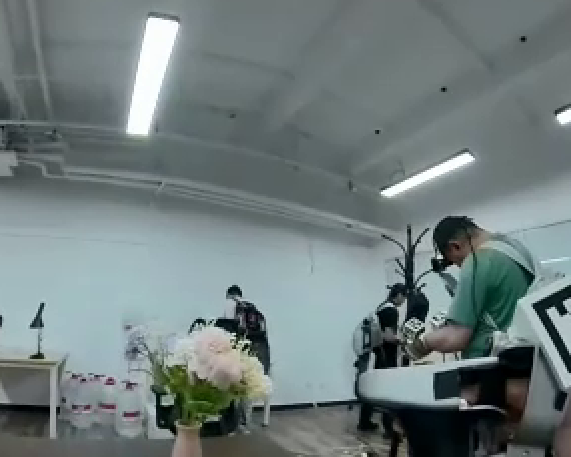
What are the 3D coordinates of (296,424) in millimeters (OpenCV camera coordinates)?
(275, 2137, 3077)

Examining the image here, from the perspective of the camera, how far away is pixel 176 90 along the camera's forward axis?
124.10 inches

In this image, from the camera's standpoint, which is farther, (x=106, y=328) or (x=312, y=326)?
(x=312, y=326)

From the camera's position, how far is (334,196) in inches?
196.47

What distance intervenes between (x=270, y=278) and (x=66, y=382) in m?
2.821

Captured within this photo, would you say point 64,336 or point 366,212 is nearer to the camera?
point 64,336

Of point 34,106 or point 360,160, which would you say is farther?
point 360,160

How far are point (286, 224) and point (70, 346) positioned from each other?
3269mm

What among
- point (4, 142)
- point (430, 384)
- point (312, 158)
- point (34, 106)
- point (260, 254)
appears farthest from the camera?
point (312, 158)

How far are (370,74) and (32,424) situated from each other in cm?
483.7

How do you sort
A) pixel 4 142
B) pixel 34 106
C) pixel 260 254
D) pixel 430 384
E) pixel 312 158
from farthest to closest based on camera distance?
pixel 312 158
pixel 260 254
pixel 34 106
pixel 4 142
pixel 430 384

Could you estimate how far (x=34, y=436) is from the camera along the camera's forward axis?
1.439 metres

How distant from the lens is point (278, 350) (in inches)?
149.90

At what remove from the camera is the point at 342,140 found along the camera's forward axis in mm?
4398

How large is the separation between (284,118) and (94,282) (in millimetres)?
2827

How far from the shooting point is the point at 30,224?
2.567 m

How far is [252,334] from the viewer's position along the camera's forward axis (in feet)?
9.026

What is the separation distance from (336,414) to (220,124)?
3.953m

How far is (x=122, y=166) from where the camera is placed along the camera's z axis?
10.863 ft

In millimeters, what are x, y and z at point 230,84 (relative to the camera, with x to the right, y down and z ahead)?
(-484, -1539, 3270)

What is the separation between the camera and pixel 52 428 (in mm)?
1479

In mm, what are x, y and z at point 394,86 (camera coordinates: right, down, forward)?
(1235, -1541, 3535)

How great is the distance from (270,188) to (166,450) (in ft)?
13.204
